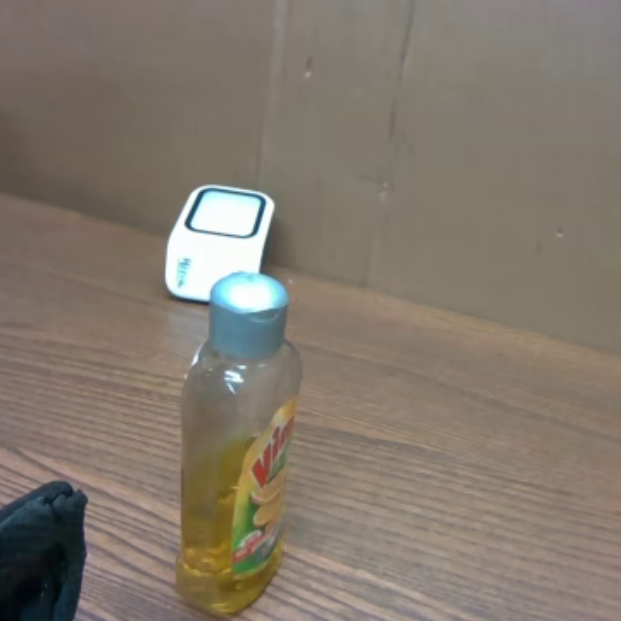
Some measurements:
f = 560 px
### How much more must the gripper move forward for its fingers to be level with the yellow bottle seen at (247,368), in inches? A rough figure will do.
Approx. 5 in.

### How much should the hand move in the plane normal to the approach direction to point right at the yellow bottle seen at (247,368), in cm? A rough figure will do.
Left: 5 cm and down: 4 cm.

